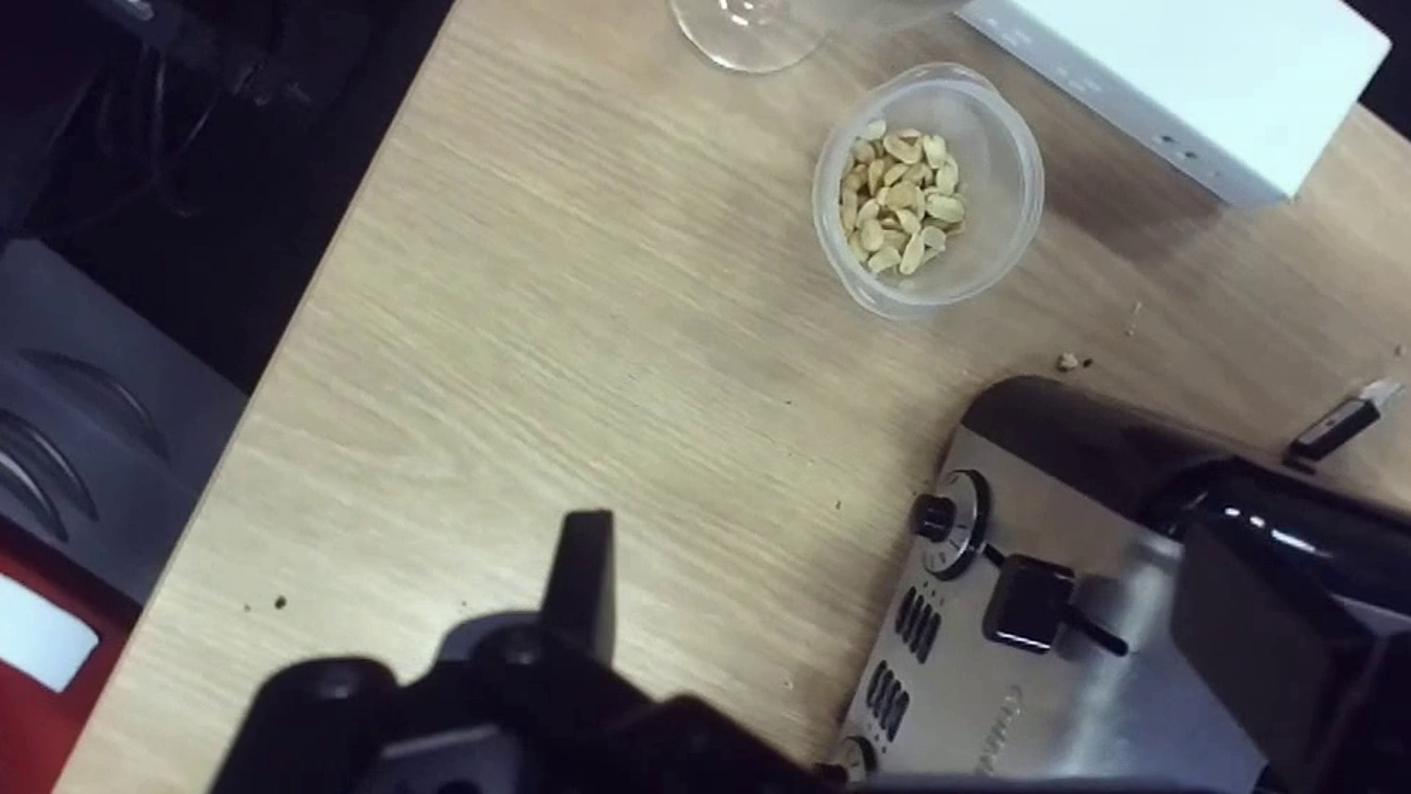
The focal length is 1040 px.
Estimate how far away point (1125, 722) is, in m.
0.37
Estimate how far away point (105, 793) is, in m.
0.49
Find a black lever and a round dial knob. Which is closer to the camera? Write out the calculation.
Black lever: at (1029, 604), depth: about 38.2 cm
Round dial knob: at (941, 519), depth: about 46.7 cm
Compare the depths: 38.2 < 46.7
Answer: black lever
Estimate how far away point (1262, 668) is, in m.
0.14
